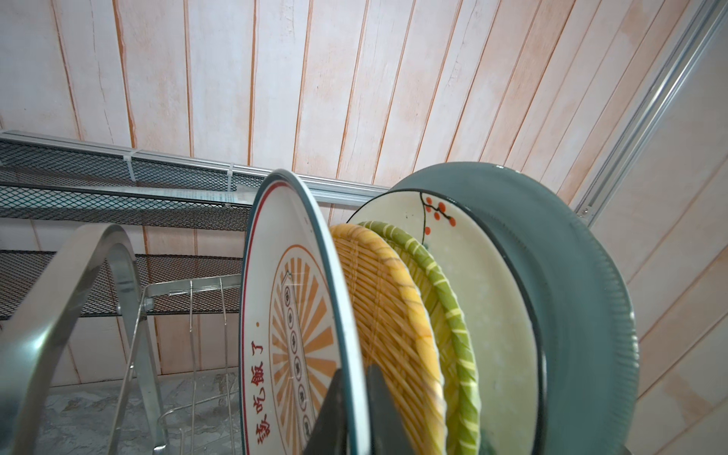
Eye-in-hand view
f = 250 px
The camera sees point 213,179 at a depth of 33.4 cm.
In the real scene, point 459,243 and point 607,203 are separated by 71.4 cm, point to point.
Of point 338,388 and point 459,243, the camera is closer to point 338,388.
